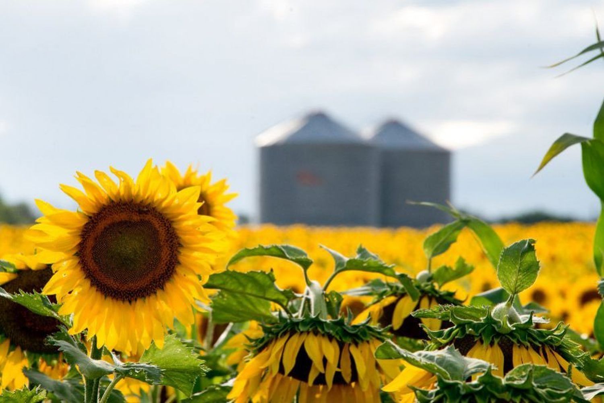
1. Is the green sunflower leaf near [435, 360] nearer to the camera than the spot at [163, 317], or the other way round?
the green sunflower leaf near [435, 360]
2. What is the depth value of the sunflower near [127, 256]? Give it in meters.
2.00 m
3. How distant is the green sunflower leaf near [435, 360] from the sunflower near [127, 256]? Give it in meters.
0.58 m
